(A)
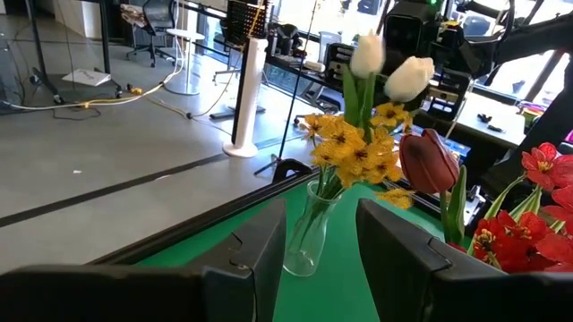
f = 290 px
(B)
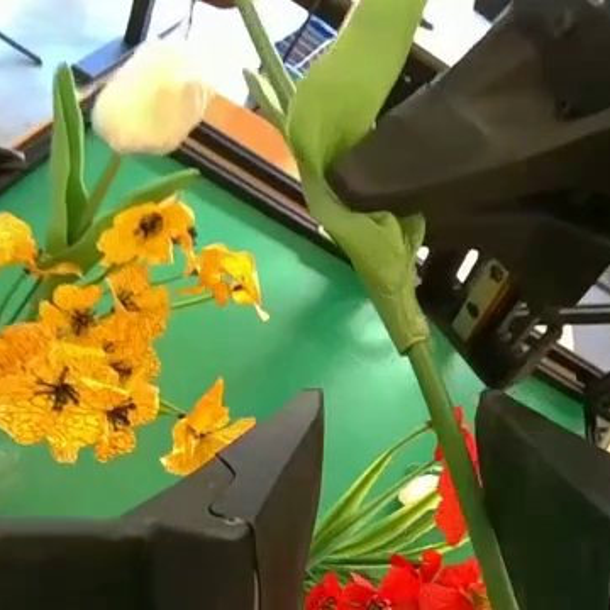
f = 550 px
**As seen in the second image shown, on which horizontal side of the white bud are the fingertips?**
Right.

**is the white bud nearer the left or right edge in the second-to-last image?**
Right.

